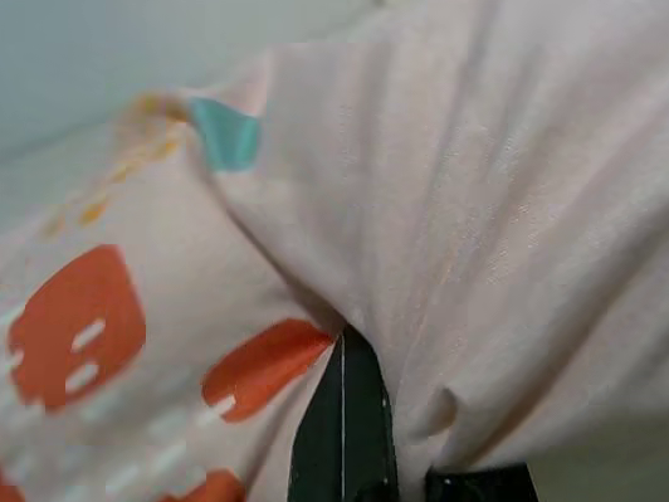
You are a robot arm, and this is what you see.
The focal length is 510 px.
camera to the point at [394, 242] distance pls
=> From the viewpoint of this photo, the point at [394, 242] is 7.7 cm away.
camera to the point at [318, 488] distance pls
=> From the viewpoint of this photo, the point at [318, 488] is 6.9 cm away.
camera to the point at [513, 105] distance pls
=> From the viewpoint of this photo, the point at [513, 105] is 6.9 cm away.
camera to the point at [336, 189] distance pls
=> From the viewpoint of this photo, the point at [336, 189] is 9.3 cm away.
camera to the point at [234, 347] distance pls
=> From the viewpoint of this photo, the point at [234, 347] is 10.5 cm away.
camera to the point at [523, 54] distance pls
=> From the viewpoint of this photo, the point at [523, 54] is 7.2 cm away.
